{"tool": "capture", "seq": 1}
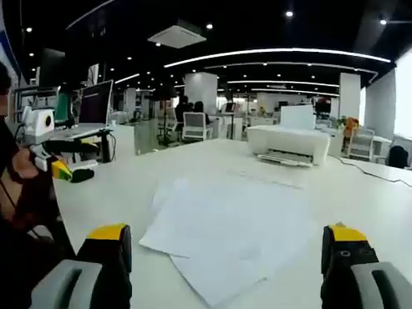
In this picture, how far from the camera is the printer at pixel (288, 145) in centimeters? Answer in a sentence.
Along the camera's viewing axis, the printer at pixel (288, 145) is 80.1 cm out.

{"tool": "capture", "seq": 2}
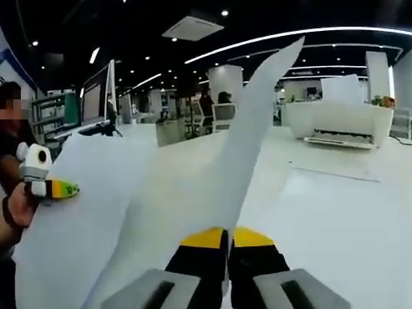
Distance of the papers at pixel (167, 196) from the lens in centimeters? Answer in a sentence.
The papers at pixel (167, 196) has a depth from the camera of 31.6 cm.

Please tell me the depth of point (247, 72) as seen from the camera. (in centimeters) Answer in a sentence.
In this image, the depth of point (247, 72) is roughly 526.1 cm.

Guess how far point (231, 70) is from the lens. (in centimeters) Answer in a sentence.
The distance between the lens and point (231, 70) is 516.6 cm.

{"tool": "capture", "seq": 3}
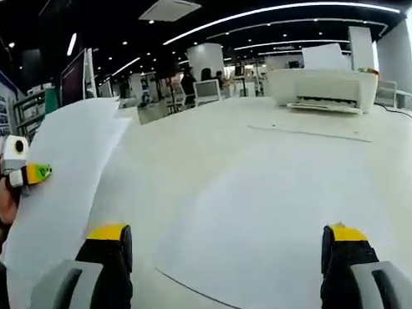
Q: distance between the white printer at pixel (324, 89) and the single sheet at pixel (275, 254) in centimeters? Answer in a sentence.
A string stretched from the white printer at pixel (324, 89) to the single sheet at pixel (275, 254) would measure 61.8 cm.

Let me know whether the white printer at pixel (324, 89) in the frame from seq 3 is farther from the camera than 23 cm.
Yes

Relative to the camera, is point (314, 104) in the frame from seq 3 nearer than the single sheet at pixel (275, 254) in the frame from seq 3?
No

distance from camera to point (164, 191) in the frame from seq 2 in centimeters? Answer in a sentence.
Point (164, 191) in the frame from seq 2 lies at roughly 33.7 cm from the camera.

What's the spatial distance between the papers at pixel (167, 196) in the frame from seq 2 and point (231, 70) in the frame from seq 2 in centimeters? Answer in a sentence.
The distance of the papers at pixel (167, 196) in the frame from seq 2 from point (231, 70) in the frame from seq 2 is about 564.7 cm.

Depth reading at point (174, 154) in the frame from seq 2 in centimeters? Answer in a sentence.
The z-distance from the camera to point (174, 154) in the frame from seq 2 is 60.4 cm.

